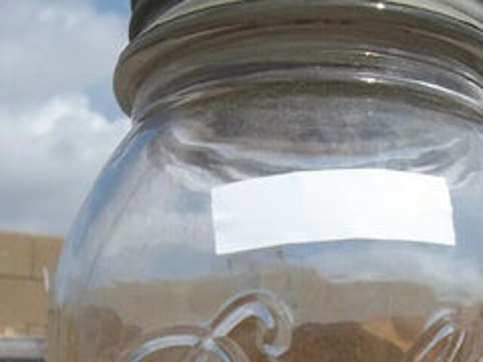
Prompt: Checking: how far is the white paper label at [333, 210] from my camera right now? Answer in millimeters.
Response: The white paper label at [333, 210] sits about 402 millimeters away.

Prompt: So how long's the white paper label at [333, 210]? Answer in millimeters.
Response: I make the white paper label at [333, 210] about 48 millimeters.

